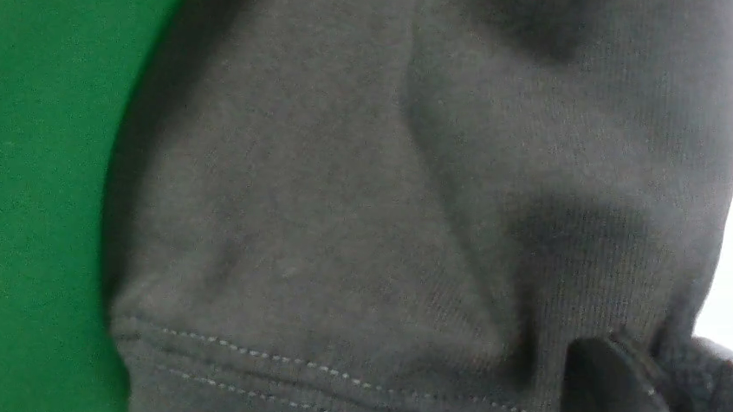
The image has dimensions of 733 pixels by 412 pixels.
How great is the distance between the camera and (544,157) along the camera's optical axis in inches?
4.63

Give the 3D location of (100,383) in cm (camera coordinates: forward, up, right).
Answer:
(14.4, -3.3, -4.9)

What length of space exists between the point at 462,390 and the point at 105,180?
0.075 metres

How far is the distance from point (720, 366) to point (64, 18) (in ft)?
0.378

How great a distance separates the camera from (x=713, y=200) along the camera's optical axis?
0.117 m

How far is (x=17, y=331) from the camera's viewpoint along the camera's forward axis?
13.3cm

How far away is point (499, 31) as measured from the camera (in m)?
0.126

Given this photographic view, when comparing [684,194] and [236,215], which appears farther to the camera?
[236,215]

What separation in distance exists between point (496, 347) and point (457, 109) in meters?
0.038

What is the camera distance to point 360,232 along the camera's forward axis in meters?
0.132

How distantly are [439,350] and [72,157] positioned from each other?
0.072 metres

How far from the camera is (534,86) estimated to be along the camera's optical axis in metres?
0.123

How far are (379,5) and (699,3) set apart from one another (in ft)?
0.176

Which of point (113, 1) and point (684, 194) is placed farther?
point (113, 1)

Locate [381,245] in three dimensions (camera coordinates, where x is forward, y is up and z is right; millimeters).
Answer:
(130, -7, 3)

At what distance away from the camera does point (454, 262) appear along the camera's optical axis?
12.5cm

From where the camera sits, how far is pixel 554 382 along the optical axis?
11.7cm

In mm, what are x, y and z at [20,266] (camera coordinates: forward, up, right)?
(132, -10, -59)

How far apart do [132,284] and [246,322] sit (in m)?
0.026

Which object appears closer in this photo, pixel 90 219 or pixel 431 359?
pixel 431 359

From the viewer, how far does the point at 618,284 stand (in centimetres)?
11.4
